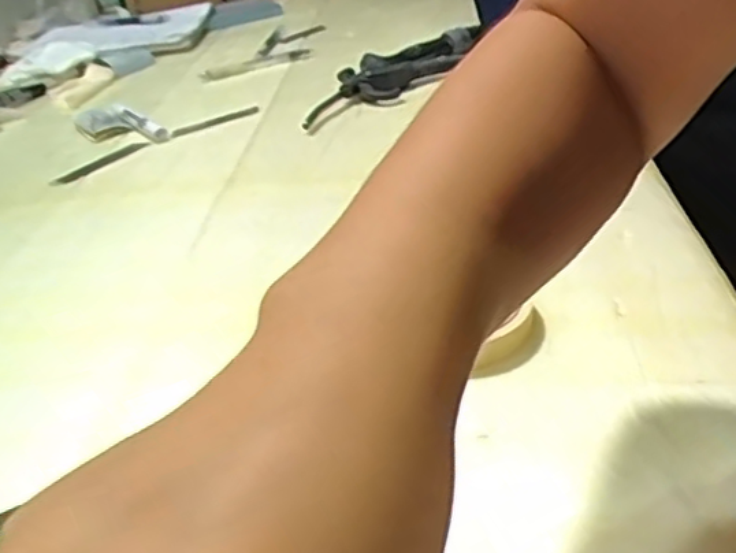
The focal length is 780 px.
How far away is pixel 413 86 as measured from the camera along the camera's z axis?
754 mm

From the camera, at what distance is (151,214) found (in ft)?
1.909

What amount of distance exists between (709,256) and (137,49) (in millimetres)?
740

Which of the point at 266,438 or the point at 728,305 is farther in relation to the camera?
the point at 728,305

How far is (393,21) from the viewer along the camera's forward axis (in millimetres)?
988

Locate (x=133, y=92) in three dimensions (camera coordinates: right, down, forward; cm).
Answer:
(-25.7, -20.2, 85.6)

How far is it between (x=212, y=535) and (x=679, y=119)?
0.791 ft

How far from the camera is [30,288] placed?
1.620 feet

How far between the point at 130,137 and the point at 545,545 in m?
0.561

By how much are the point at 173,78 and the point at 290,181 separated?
13.23 inches

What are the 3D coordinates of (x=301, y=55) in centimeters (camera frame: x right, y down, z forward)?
(-7.4, -24.8, 87.7)

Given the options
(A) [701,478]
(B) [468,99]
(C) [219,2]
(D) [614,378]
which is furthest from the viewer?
(C) [219,2]

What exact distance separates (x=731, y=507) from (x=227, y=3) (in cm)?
93.4

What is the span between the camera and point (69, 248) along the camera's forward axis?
1.750ft

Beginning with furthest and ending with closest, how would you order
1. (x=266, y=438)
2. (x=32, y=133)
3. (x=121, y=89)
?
(x=121, y=89) > (x=32, y=133) > (x=266, y=438)

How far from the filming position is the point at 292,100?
2.499ft

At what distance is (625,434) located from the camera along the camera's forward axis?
0.341m

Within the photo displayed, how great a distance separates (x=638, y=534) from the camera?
0.300 metres

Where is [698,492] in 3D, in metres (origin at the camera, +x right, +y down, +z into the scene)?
(0.133, 0.087, 0.314)

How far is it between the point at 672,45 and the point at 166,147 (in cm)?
52.6

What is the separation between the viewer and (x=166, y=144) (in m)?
0.703

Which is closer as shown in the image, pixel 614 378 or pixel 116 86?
pixel 614 378

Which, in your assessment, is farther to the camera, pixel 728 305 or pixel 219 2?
pixel 219 2
